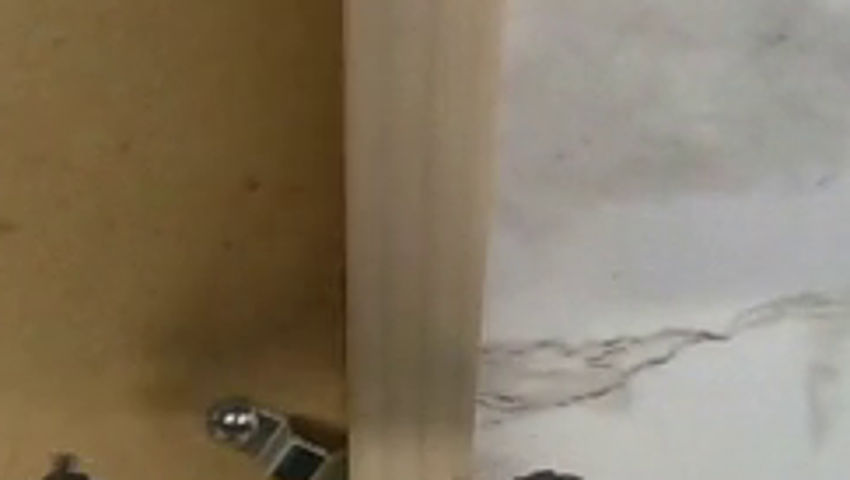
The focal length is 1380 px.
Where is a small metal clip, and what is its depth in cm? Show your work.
Pixel: (302, 453)
Edges: (208, 426), (349, 468)
Size in pixels = sqrt((349 - 208)^2 + (468 - 426)^2) = 147 px
Actual size: about 1.9 cm
Distance from the camera = focal length * actual size / size in pixels = 1380 * 1.9 / 147 = 17.8 cm
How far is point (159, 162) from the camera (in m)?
0.156
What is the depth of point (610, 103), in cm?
15.5
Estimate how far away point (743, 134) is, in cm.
15.8
